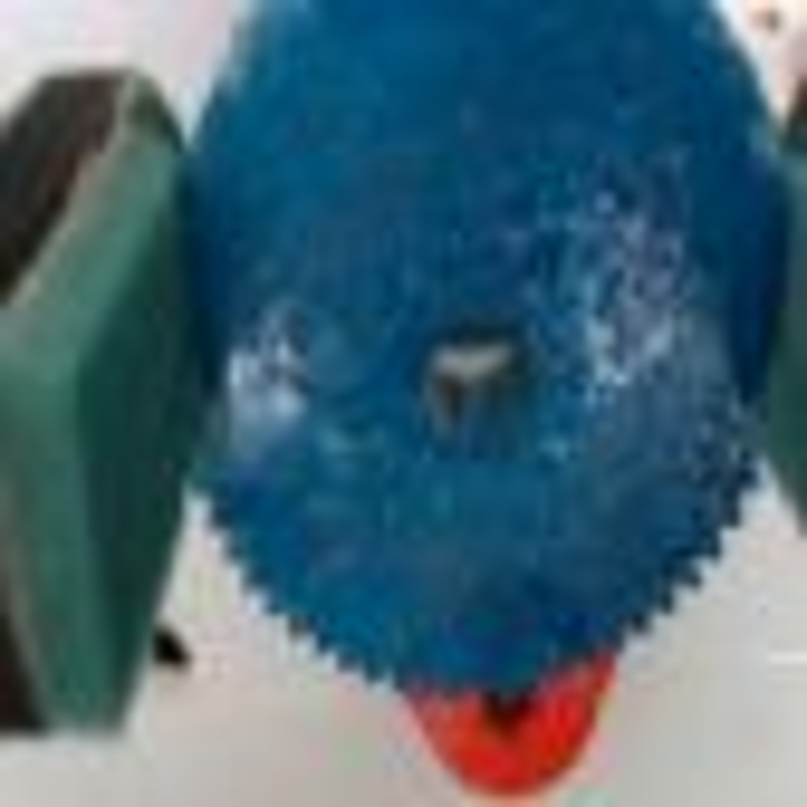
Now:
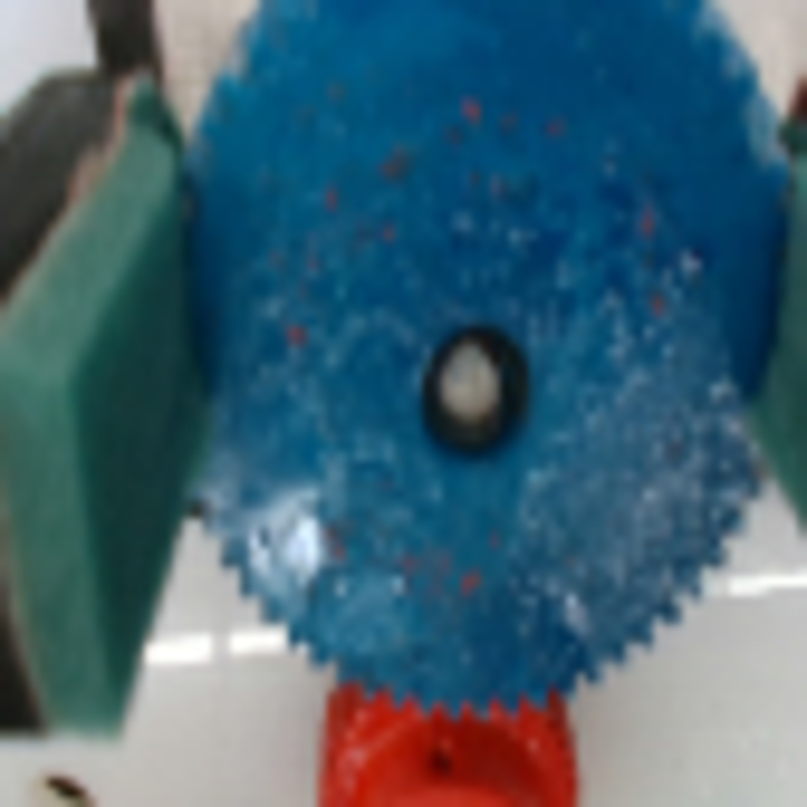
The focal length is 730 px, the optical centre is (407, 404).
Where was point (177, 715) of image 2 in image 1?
[225, 735]
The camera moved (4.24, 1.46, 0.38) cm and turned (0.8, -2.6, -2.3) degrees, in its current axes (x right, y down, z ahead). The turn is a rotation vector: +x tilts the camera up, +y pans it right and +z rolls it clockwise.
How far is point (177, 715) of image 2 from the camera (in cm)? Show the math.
Match in image 1: (225, 735)
Lens distortion: too large to triangulate
Depth ≈ 43.6 cm
